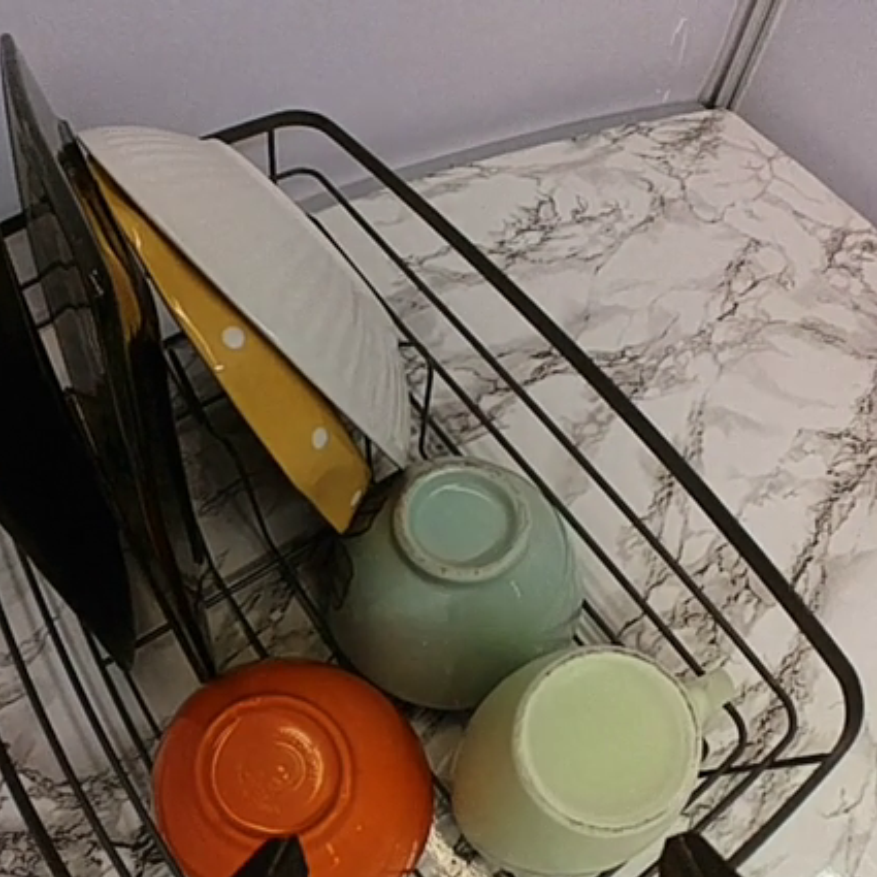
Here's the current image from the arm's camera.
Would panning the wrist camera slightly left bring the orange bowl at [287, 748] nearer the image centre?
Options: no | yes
yes
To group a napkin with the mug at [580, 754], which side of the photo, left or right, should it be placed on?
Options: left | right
right
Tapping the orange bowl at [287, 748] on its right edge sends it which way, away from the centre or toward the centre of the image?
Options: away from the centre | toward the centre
away from the centre
